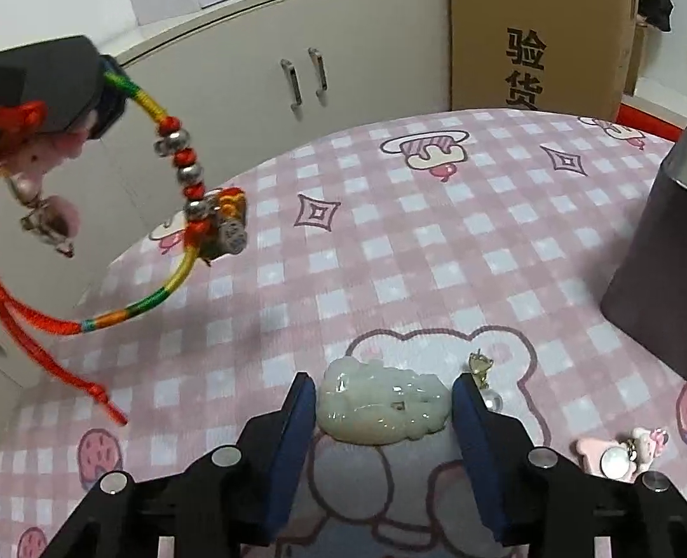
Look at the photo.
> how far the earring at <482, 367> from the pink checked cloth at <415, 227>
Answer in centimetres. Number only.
7.4
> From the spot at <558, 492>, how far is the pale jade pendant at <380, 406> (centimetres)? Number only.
6.8
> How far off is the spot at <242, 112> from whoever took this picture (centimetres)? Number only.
62.2
